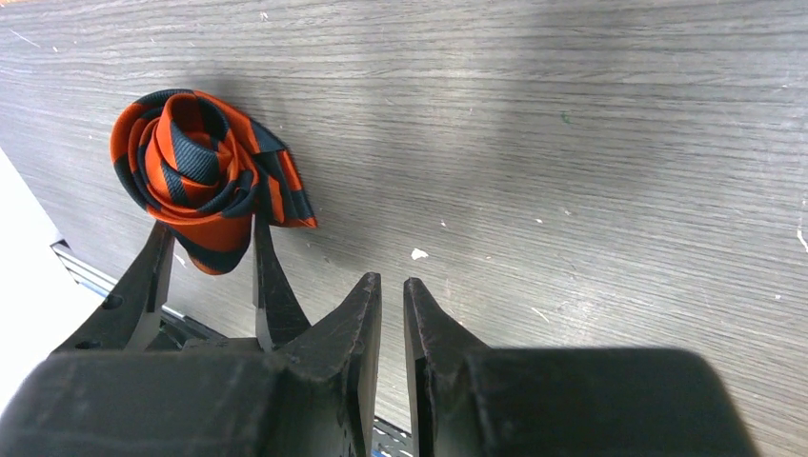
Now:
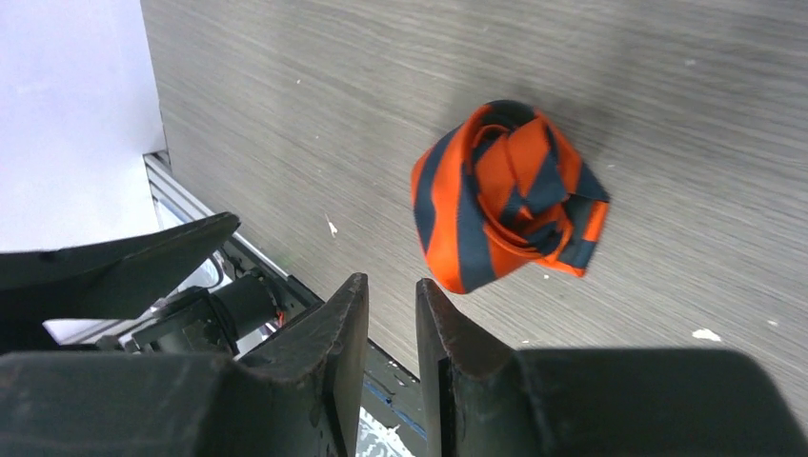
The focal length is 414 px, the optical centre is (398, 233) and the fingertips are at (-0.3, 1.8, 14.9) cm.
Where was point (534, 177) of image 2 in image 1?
[172, 147]
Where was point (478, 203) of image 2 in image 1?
[146, 192]
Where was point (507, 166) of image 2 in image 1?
[155, 147]
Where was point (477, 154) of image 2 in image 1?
[144, 149]
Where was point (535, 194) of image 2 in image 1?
[181, 162]
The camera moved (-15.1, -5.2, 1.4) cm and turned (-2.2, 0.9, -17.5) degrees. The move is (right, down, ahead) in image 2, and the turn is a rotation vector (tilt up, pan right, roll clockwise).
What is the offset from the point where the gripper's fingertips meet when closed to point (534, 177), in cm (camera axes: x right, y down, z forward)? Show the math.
Match in image 1: (172, 147)
Lens distortion: small
With the camera's turn undone = (172, 147) rotated by (2.2, -0.9, 17.5) degrees = (200, 63)
Disparity in x = 200 - 534 = -334 px
Pixels from centre = 200 - 398 = -198 px
Depth = (focal length * move right - pixels from centre * move ahead) / disparity = (414 * (-15.1) - (-198) * 1.4) / (-334) = (-6251.4 - (-277.2)) / (-334) = -5974.2 / (-334) = 17.9 cm
Right of the camera = (x - centre x) * depth / focal length = (534 - 398) * 17.9 / 414 = 5.9 cm
Down from the camera = (y - centre y) * depth / focal length = (177 - 233) * 17.9 / 414 = -2.4 cm
From the fingertips = (right, down, depth) - fingertips = (5.9, -2.4, 17.9) - (-0.3, 1.8, 14.9) = (6.2, -4.2, 3.0) cm
If I closed now, would that point be between the fingertips? no
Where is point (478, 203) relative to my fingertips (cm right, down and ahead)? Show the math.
Match in image 1: (146, 192)
Lens distortion: small
With the camera's turn undone = (146, 192) rotated by (2.2, -0.9, 17.5) degrees = (162, 99)
Disparity in x = 162 - 478 = -316 px
Pixels from centre = 162 - 398 = -236 px
Depth = (focal length * move right - pixels from centre * move ahead) / disparity = (414 * (-15.1) - (-236) * 1.4) / (-316) = (-6251.4 - (-330.4)) / (-316) = -5921 / (-316) = 18.7 cm
Right of the camera = (x - centre x) * depth / focal length = (478 - 398) * 18.7 / 414 = 3.6 cm
Down from the camera = (y - centre y) * depth / focal length = (203 - 233) * 18.7 / 414 = -1.4 cm
From the fingertips = (right, down, depth) - fingertips = (3.6, -1.4, 18.7) - (-0.3, 1.8, 14.9) = (3.9, -3.2, 3.8) cm
If I closed now, would that point be between the fingertips? no
